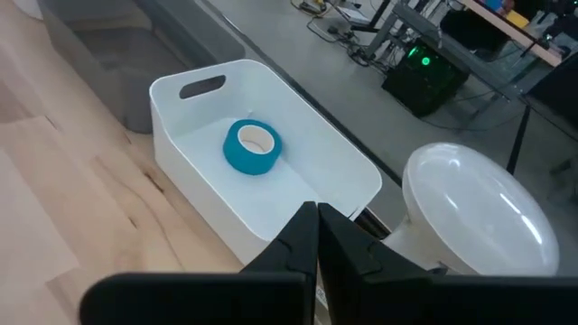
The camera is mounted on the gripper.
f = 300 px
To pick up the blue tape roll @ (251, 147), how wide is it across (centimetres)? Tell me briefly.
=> Measured across, the blue tape roll @ (251, 147) comes to 5.8 centimetres.
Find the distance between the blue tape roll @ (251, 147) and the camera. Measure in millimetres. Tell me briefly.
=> The range from the camera to the blue tape roll @ (251, 147) is 326 millimetres.
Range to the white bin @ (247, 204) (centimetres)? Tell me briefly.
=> The depth of the white bin @ (247, 204) is 30.2 centimetres.
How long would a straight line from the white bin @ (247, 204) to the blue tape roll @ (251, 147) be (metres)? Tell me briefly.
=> Going straight from the white bin @ (247, 204) to the blue tape roll @ (251, 147) covers 0.064 metres.
